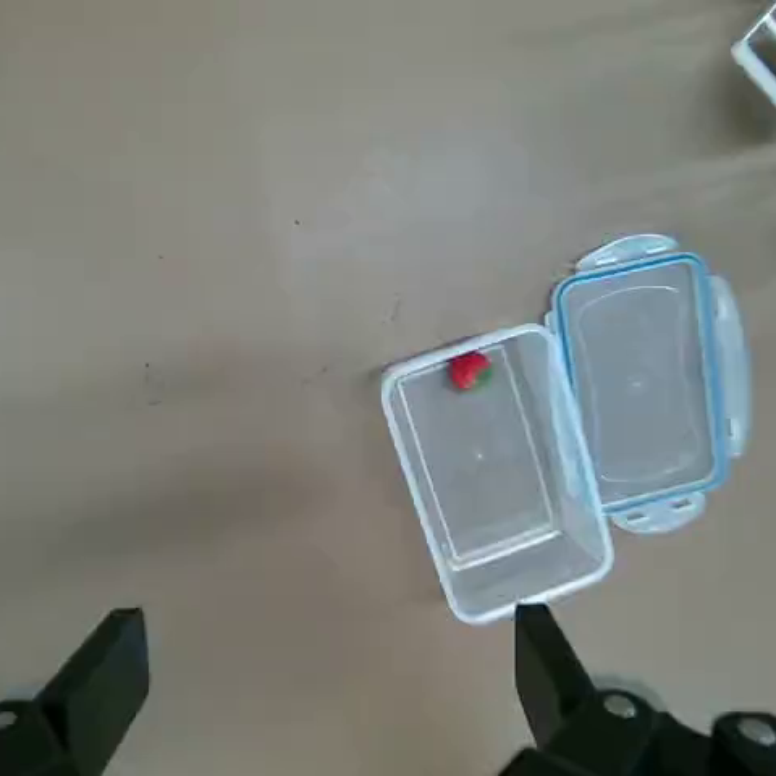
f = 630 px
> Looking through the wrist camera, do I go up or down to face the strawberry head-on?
up
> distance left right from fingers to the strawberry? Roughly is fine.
8 cm right
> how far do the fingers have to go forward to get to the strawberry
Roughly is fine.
about 32 cm
